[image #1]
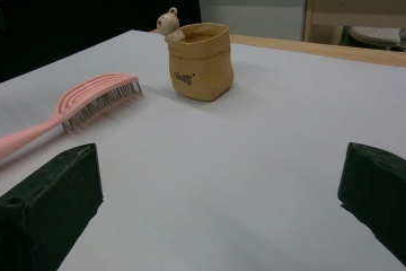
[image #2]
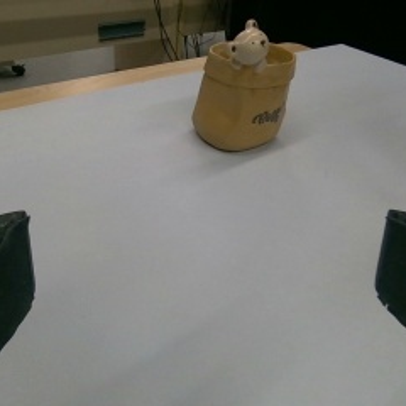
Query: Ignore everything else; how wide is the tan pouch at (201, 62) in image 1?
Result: I'd estimate 7.5 cm.
